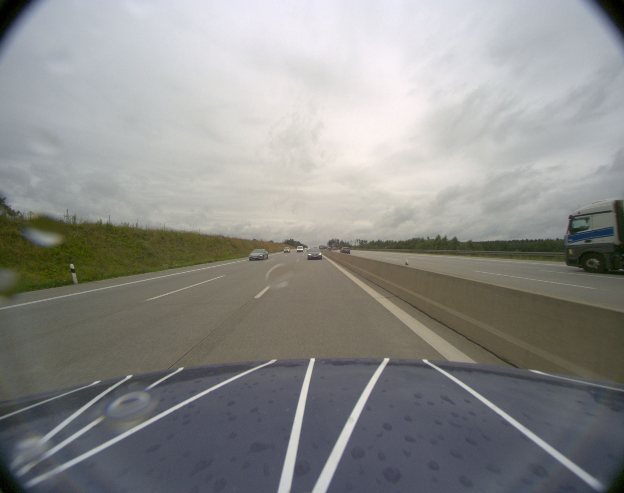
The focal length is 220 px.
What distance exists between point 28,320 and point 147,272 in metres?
12.5

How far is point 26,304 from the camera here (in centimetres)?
772

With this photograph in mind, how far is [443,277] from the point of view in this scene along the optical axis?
476 inches

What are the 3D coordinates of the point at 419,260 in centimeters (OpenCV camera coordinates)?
(1230, 129, 2544)

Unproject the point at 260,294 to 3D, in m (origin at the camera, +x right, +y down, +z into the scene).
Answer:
(-1.93, 1.65, 8.01)

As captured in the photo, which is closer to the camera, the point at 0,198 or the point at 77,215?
the point at 77,215

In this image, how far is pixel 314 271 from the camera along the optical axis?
46.5ft

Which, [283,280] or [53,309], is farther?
[283,280]

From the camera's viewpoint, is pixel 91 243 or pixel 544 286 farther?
pixel 91 243

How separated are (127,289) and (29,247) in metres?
11.6

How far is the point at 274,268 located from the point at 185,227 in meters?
26.7

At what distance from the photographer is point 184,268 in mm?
20028

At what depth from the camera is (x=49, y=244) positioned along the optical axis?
51.8ft

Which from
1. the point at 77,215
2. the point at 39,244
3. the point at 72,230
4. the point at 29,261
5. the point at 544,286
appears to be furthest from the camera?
the point at 77,215

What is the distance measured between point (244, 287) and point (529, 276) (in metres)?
14.6

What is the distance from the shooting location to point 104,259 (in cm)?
1843

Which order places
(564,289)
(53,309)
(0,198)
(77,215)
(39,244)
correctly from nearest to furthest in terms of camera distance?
(53,309) < (564,289) < (39,244) < (77,215) < (0,198)

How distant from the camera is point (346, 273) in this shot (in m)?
12.7

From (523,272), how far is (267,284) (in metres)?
15.0

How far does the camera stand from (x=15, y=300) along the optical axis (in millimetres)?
8473

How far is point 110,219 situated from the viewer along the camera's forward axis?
23.2 m

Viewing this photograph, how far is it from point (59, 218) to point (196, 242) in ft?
57.7

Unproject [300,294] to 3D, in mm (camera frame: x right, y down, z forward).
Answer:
(-461, 1604, 7700)
